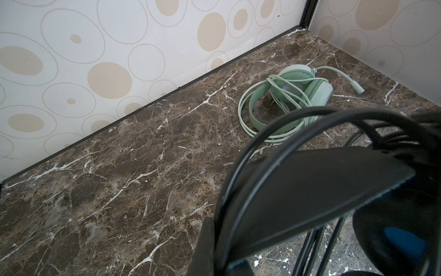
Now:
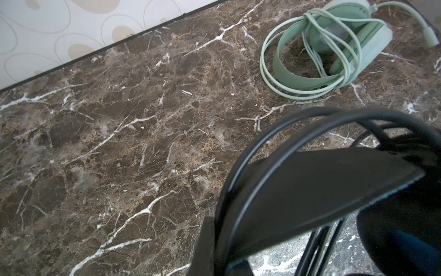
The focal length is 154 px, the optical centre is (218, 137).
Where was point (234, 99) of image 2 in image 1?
[221, 147]
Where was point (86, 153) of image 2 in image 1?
[99, 209]
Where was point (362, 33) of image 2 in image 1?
[309, 89]
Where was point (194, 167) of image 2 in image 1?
[189, 212]
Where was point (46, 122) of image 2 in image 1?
[69, 185]
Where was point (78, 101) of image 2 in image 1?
[96, 165]
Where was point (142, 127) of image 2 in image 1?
[146, 180]
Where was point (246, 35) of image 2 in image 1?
[226, 97]
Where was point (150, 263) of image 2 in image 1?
out of view
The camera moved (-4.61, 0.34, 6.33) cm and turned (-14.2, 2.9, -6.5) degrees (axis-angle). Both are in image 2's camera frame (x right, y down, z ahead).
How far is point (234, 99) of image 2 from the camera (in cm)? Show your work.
In image 1: (221, 147)
Lens distortion: small
With the camera's turn undone = (221, 147) rotated by (14.2, -2.9, 6.5) degrees = (214, 108)
Shift in x = 214 − 234 = -20 px
Pixels from centre = 214 − 218 = -4 px
Depth = (focal length × move right − pixels from centre × move ahead) ÷ shift = (154 × (-4.61) − (-4) × 6.33) ÷ (-20) = (-709.94 − (-25.32)) ÷ (-20) = -684.62 ÷ (-20) = 34.2 cm
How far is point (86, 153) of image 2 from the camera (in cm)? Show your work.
In image 1: (99, 209)
Lens distortion: small, but non-square pixels can throw off triangulation
Depth by eye ≈ 31.6 cm
